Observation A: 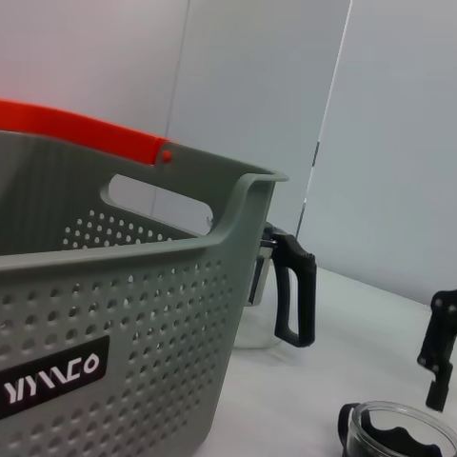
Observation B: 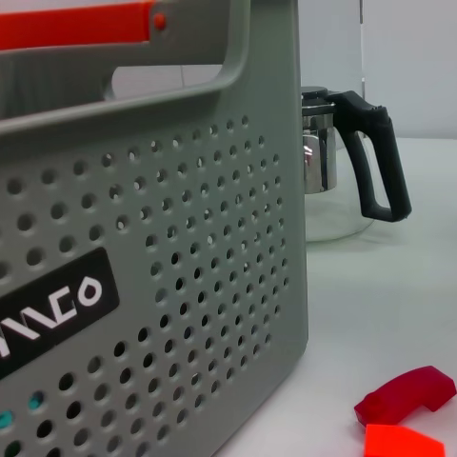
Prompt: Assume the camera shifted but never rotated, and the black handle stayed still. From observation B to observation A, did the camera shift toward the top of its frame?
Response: Yes

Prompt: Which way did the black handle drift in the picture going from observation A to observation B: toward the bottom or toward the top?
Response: Toward the top

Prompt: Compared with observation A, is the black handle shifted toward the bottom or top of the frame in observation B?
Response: Top

